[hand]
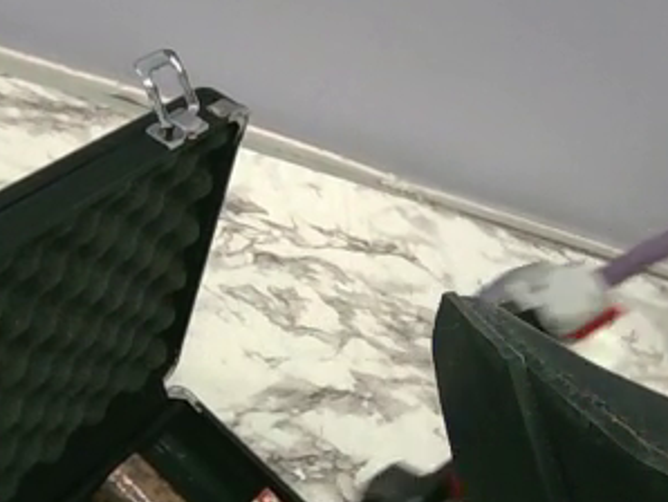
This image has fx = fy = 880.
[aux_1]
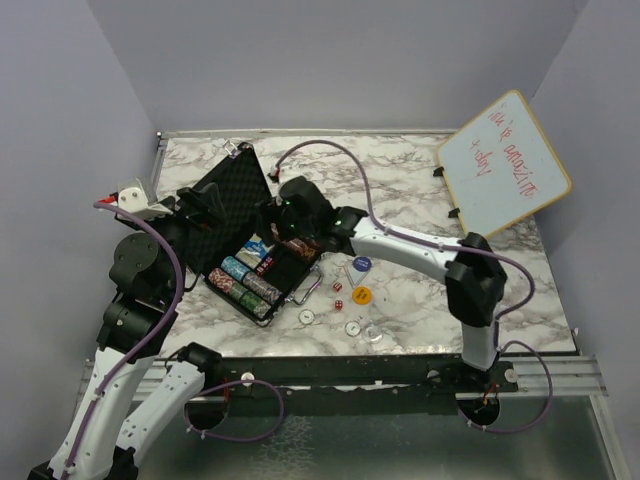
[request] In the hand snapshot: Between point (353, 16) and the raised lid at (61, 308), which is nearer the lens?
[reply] The raised lid at (61, 308)
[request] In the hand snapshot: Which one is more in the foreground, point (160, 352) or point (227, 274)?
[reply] Point (160, 352)
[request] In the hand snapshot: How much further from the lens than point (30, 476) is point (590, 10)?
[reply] Around 0.271m
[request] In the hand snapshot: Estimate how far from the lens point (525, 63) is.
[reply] Around 0.768m
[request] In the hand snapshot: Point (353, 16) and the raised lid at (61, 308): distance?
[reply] Around 0.419m
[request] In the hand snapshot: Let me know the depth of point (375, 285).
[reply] Around 0.744m
